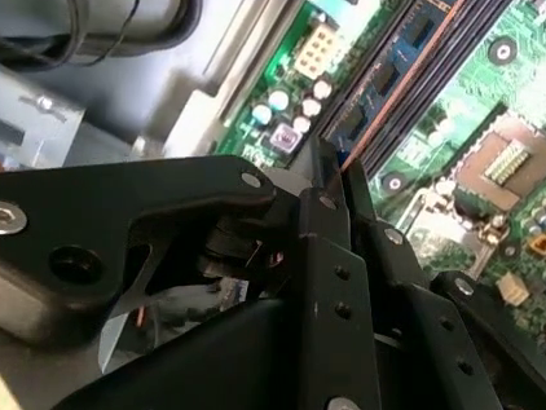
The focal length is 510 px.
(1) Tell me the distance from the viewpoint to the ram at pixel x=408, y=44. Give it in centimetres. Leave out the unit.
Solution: 20.1
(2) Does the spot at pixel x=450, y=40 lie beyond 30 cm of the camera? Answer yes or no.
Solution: No
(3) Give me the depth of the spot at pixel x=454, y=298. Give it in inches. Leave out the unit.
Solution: 4.3
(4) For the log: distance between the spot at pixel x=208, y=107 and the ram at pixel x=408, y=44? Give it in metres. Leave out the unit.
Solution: 0.092
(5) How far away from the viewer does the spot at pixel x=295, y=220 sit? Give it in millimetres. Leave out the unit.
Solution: 111
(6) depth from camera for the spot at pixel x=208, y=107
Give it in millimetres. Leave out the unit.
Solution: 234
